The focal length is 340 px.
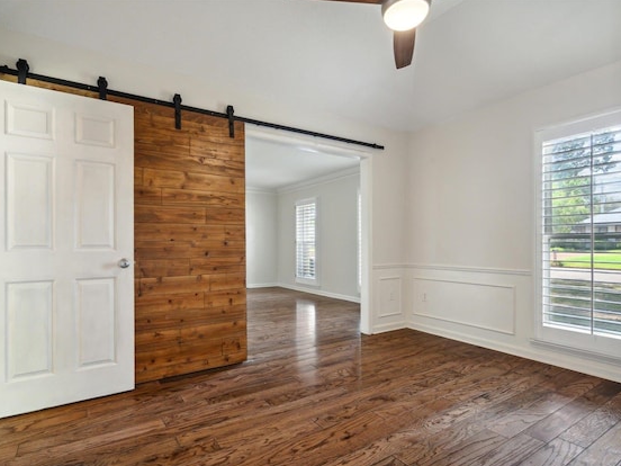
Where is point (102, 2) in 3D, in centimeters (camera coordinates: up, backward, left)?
(160, -232, 145)

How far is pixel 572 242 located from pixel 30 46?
4.53 metres

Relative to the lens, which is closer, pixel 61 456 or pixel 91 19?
pixel 61 456

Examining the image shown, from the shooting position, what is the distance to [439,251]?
165 inches

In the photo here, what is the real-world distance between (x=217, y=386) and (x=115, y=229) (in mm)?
1433

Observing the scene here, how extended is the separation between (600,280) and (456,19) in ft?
8.08

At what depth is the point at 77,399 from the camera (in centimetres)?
229

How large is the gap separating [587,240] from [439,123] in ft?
6.73

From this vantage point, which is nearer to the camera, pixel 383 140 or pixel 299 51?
pixel 299 51

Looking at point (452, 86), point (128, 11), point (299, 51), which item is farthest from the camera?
point (452, 86)

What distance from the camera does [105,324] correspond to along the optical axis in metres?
2.40

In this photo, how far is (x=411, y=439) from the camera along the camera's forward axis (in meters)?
1.93

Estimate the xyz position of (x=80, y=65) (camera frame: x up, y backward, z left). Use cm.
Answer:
(126, -250, 173)

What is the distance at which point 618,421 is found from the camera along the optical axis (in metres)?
2.17

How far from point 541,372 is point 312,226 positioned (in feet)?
17.2

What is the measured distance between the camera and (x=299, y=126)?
3.59 meters

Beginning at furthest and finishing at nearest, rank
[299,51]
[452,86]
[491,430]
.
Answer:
[452,86], [299,51], [491,430]

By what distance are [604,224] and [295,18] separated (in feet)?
9.83

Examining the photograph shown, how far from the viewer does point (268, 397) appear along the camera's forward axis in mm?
2436

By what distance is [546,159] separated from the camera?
3.22m

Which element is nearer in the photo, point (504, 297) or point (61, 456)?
point (61, 456)

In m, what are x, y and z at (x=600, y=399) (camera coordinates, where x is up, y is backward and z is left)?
(-1.19, -2.48, -2.08)

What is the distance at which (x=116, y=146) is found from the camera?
246cm
